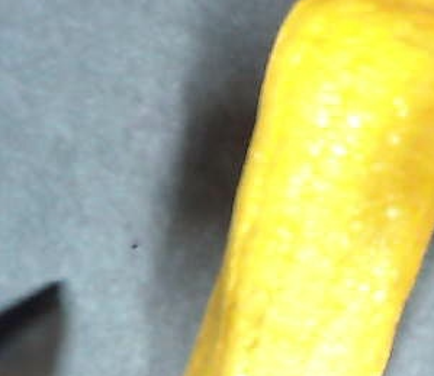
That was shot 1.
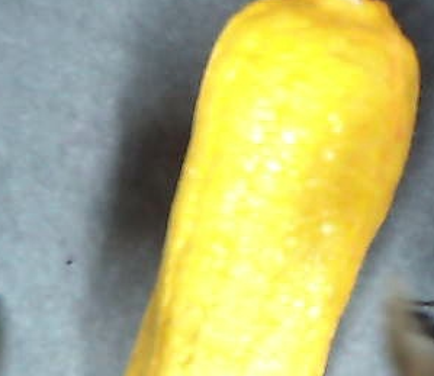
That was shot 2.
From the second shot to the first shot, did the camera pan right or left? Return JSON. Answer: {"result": "left"}
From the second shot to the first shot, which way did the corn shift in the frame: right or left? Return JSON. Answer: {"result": "right"}
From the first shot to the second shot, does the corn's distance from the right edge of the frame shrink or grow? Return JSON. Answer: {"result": "grow"}
